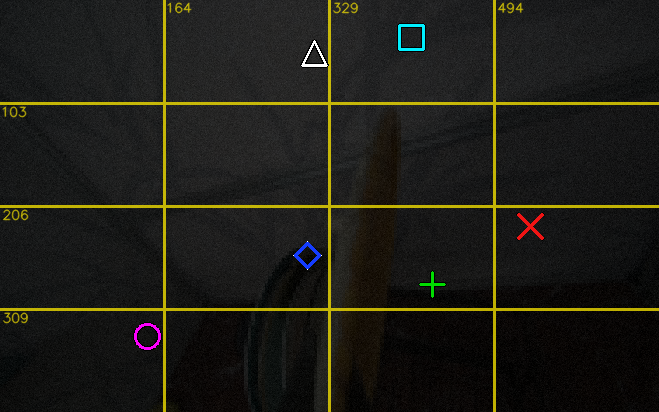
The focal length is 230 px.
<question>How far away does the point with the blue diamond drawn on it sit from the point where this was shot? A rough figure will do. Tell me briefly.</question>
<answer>Close to 11 inches.</answer>
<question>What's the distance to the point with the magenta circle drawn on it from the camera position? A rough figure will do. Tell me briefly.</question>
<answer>29 inches.</answer>
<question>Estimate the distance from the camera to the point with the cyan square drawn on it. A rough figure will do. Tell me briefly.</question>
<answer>Close to 13 inches.</answer>
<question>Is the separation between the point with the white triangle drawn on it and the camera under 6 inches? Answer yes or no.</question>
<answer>no</answer>
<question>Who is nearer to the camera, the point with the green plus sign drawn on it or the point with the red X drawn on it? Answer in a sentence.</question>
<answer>That would be the point with the red X drawn on it.</answer>
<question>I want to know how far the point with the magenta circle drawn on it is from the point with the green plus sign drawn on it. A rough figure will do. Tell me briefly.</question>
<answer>Around 34 inches, point to point.</answer>
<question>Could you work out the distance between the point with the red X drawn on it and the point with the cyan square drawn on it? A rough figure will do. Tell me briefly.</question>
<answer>My estimate is 17 inches.</answer>
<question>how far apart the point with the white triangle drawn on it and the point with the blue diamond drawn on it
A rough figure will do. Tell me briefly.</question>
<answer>Around 12 inches, point to point.</answer>
